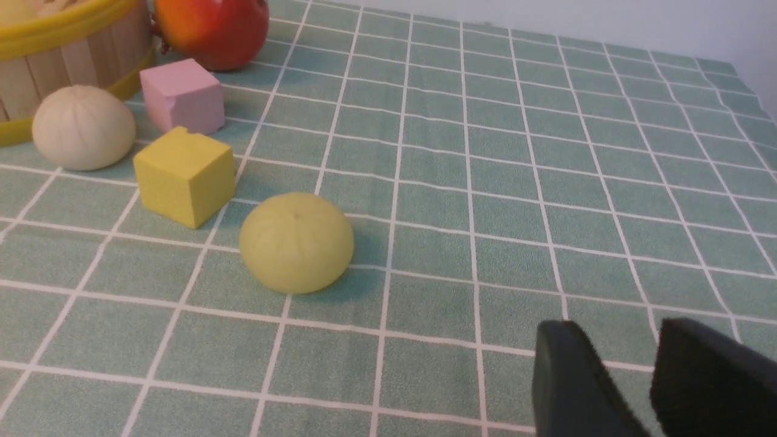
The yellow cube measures 0.054 m across.
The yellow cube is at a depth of 0.282 m.
